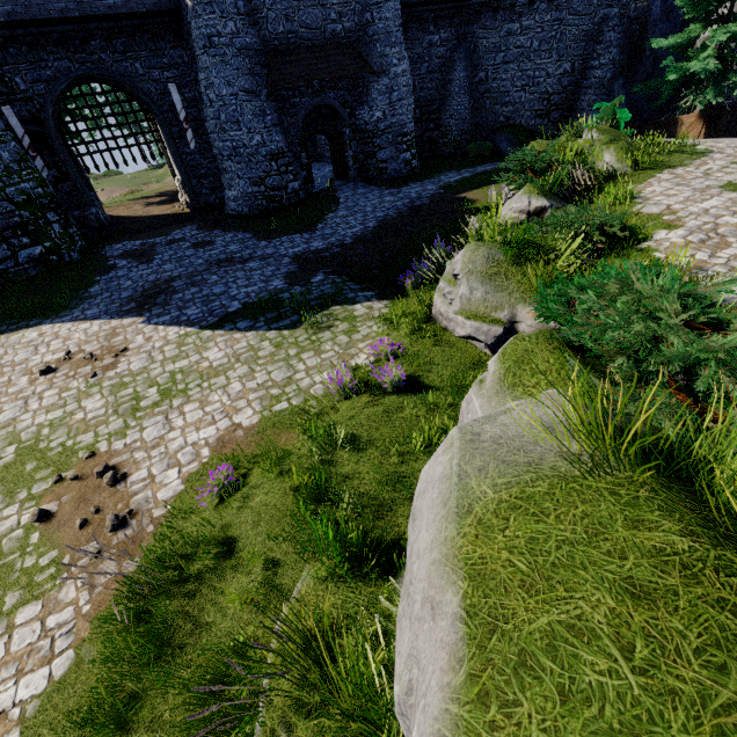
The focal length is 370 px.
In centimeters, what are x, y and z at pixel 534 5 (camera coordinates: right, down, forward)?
(937, -2046, 2086)

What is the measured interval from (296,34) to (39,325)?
1732cm

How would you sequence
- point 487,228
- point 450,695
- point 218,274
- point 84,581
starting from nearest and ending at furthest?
point 450,695
point 84,581
point 487,228
point 218,274

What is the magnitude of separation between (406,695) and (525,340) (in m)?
4.08

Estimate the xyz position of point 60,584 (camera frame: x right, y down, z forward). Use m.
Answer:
(-4.42, 3.11, 5.32)

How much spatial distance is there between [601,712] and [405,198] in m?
20.1

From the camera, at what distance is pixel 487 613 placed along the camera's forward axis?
1.79 meters

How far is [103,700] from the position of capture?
4.20m

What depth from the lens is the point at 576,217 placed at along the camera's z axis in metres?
7.13

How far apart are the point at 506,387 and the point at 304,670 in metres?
3.74

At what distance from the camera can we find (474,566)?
2024 millimetres

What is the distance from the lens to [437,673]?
1.80m

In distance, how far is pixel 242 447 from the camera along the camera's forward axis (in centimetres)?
691

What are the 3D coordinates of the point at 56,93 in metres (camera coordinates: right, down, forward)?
(-14.08, -12.40, 16.64)

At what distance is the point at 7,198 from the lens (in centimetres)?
1485

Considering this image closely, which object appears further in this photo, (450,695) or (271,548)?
(271,548)

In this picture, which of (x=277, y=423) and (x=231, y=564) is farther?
(x=277, y=423)

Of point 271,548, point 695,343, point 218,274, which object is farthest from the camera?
point 218,274

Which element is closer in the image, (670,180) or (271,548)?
(271,548)

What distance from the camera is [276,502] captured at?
5466mm

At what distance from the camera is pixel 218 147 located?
1860 cm

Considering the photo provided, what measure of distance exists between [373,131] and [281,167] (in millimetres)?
6166

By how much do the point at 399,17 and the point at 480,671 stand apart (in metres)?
26.7
